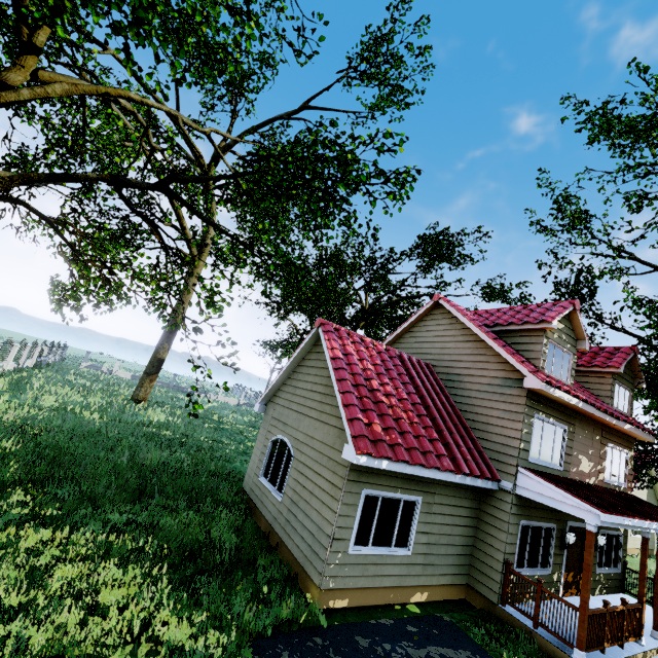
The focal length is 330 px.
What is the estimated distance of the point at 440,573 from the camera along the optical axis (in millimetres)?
8805

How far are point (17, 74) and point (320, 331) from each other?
9661mm

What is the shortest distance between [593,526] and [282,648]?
7.19m

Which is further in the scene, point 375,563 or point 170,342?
point 170,342

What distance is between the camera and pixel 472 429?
10.8 meters

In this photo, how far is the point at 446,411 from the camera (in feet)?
35.5

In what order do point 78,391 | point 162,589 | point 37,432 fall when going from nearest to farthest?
point 162,589 < point 37,432 < point 78,391

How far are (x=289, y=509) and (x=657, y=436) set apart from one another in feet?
215

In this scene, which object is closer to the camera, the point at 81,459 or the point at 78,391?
the point at 81,459

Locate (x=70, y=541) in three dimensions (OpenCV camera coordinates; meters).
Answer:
(-5.04, 4.14, 6.41)

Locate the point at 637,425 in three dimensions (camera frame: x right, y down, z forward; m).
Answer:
(11.47, 3.57, 12.22)

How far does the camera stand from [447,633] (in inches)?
288

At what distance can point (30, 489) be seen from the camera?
321 inches

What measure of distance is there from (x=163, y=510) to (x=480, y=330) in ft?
38.3

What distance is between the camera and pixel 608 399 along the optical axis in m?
12.5

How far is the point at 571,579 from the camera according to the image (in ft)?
34.6

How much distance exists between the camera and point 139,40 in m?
5.03

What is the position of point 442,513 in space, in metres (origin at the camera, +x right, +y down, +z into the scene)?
(3.09, 5.02, 8.95)

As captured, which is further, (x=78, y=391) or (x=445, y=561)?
(x=78, y=391)

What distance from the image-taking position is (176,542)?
7.58 m

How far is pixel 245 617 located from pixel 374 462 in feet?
12.0

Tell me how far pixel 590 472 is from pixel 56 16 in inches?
788

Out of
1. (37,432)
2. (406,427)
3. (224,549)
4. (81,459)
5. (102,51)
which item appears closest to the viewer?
(224,549)
